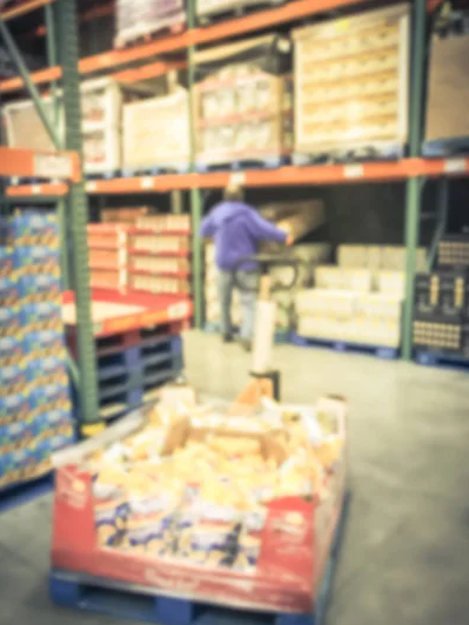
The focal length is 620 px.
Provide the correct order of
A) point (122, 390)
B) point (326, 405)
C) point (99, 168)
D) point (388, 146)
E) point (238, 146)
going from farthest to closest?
point (99, 168), point (238, 146), point (388, 146), point (122, 390), point (326, 405)

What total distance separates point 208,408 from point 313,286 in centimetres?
439

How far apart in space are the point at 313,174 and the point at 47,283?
3.90 metres

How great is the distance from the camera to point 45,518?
3144 millimetres

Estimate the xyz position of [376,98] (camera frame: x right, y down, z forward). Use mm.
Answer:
(1368, -2063, 6005)

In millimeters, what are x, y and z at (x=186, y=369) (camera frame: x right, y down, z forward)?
(-483, 572, 6195)

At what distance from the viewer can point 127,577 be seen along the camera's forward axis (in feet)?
7.62

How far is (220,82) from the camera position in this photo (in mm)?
7083

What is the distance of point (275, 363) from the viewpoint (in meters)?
6.27

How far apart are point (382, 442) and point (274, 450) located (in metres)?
1.73

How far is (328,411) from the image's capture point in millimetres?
3225

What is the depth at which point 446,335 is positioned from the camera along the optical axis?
600 centimetres

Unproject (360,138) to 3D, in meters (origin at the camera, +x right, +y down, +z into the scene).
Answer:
(1.23, -1.71, 6.11)

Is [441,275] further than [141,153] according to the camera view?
No

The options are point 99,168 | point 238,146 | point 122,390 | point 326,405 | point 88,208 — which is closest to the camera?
point 326,405

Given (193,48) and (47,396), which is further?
(193,48)

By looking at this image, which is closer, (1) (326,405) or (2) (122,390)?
(1) (326,405)

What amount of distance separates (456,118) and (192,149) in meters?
3.38

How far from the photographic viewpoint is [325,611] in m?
2.38

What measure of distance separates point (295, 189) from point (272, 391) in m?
5.75

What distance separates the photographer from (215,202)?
10.0 metres

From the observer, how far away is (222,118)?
23.3 ft

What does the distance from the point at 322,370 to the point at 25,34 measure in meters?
9.31
